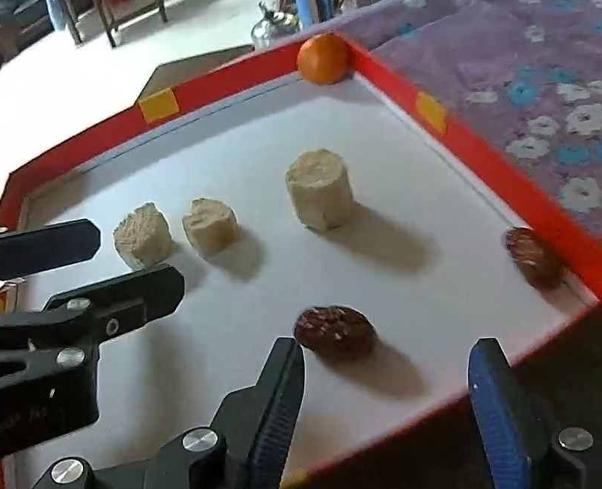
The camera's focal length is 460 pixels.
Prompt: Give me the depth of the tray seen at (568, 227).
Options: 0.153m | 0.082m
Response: 0.153m

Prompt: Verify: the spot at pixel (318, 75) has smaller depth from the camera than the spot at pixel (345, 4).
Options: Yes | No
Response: Yes

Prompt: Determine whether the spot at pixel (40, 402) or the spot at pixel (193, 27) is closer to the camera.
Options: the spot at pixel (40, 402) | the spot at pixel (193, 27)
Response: the spot at pixel (40, 402)

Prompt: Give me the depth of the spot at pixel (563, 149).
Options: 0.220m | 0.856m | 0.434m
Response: 0.220m

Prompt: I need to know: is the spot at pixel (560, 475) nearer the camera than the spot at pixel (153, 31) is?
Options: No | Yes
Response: Yes

